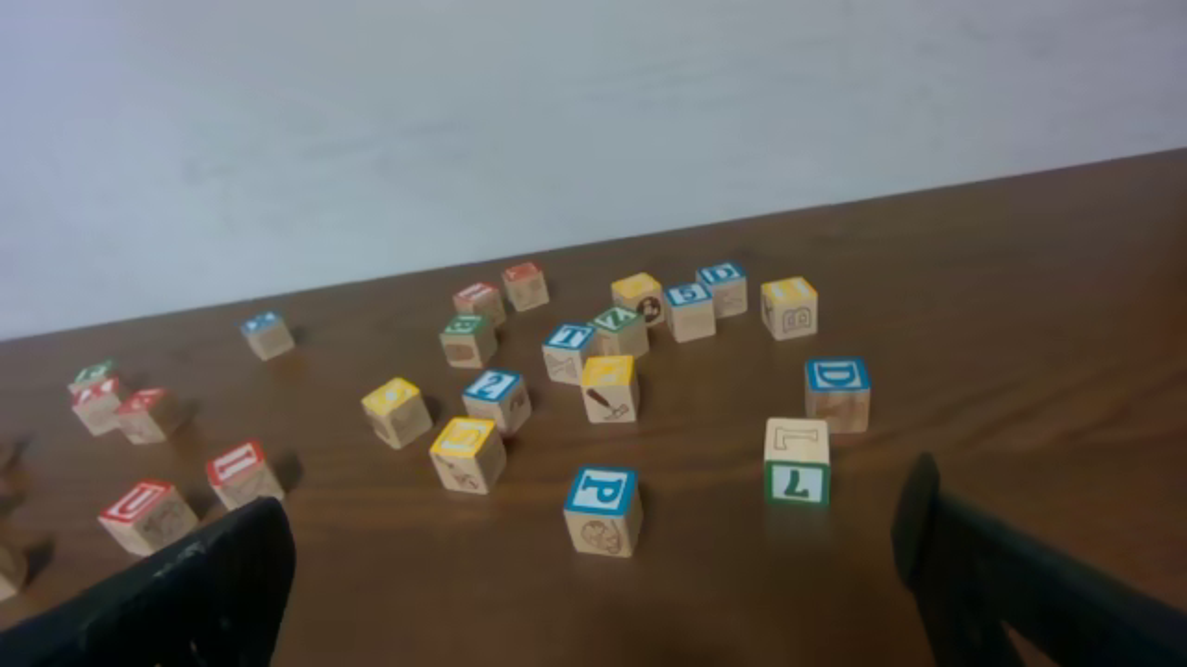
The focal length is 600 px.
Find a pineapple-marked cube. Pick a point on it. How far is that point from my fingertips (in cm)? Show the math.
Where the fingertips would meet: at (586, 551), depth ≈ 9.5 cm
Pineapple-marked cube: at (798, 465), depth ≈ 28.7 cm
Forward = object depth - fingertip depth = 28.7 - 9.5 = 19.2 cm
Right of the fingertips ≈ 10.1 cm
Down from the fingertips ≈ 3.0 cm
Straight-line distance = √(forward² + right² + down²) = √(19.2² + 10.1² + 3.0²) = 21.9 cm
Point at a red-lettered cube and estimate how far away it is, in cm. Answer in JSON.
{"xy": [151, 519], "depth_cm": 33.9}
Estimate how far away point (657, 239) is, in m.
0.600
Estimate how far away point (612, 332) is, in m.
0.410
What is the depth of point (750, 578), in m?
0.271
